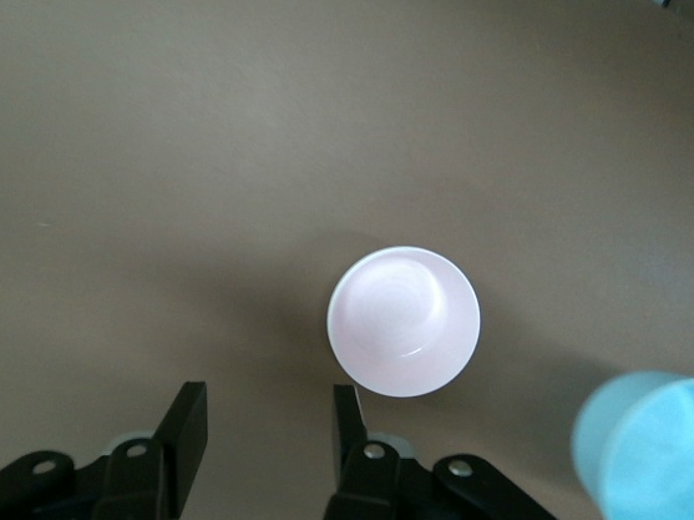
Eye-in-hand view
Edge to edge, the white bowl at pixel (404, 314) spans 12.8 cm.
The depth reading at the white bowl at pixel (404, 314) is 40.8 cm.
